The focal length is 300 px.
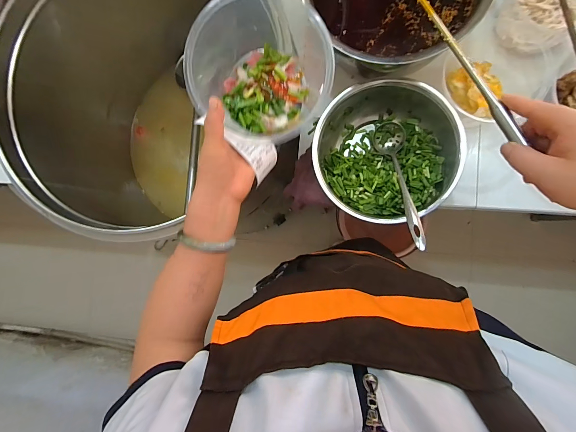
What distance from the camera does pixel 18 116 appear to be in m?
0.679

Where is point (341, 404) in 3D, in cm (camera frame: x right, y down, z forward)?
(3.7, 13.1, 20.9)

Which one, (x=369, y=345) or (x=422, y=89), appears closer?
(x=369, y=345)

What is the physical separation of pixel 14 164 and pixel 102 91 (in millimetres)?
402

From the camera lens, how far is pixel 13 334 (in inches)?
61.00

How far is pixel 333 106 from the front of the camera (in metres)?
0.546

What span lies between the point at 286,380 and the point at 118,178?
1008 millimetres

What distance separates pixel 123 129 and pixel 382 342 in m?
1.082

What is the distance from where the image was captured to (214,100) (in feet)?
1.081

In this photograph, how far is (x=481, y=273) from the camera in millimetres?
1422

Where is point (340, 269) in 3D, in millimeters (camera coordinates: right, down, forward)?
(62, 63, 357)

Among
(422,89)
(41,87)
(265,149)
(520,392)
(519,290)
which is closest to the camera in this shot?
(520,392)

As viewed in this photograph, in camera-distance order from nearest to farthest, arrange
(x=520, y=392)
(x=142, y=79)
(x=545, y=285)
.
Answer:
(x=520, y=392) → (x=142, y=79) → (x=545, y=285)

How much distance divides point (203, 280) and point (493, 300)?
1595 millimetres

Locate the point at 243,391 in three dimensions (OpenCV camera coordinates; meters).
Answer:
(-0.035, 0.139, 0.239)

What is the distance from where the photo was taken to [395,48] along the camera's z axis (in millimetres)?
527

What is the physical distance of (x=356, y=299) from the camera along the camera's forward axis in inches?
11.56

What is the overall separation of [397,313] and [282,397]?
127 millimetres

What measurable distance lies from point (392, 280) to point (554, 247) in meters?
1.138

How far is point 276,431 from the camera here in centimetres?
19.8

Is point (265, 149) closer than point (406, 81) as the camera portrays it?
Yes

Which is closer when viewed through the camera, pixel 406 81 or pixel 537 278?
pixel 406 81

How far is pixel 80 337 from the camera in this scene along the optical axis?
152.7cm
